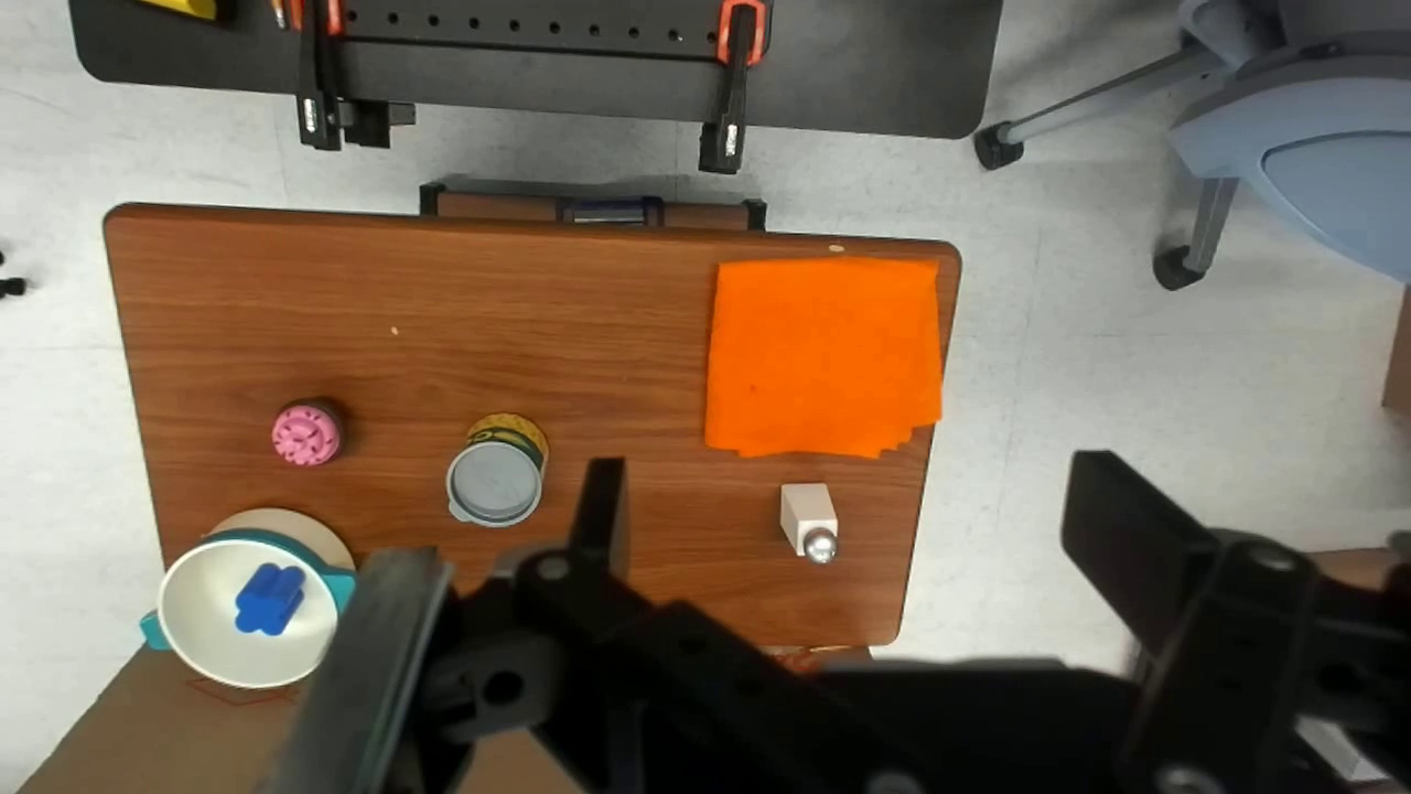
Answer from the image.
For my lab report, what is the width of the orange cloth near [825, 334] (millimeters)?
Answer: 175 millimeters
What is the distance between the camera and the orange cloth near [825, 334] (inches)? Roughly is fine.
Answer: 23 inches
